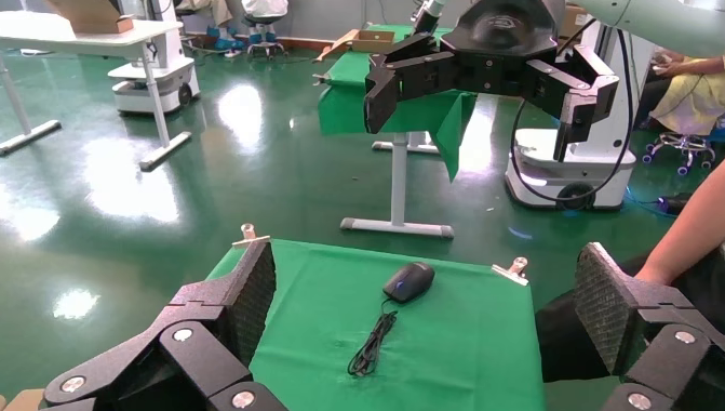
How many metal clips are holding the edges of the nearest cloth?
Two clips.
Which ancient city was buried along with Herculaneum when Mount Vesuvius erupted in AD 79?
Pompeii.
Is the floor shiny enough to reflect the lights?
Yes, it is.
When you look at this picture and think about how far things are from the camera, which would you say is nearer, the surface at (x=240, y=176) or the surface at (x=337, y=373)?
the surface at (x=337, y=373)
Depth estimate for the mouse seen at (x=408, y=281), please.
~2.7 feet
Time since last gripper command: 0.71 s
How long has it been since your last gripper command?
It has been 0.71 s since my last gripper command.
Quick one: the surface at (x=69, y=281) nearer the lens than the surface at (x=577, y=179)?
yes
At what distance from the camera does the surface at (x=411, y=384) appear?
~2.2 feet
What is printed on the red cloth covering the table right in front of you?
That cloth is green, not red, and it looks plain.
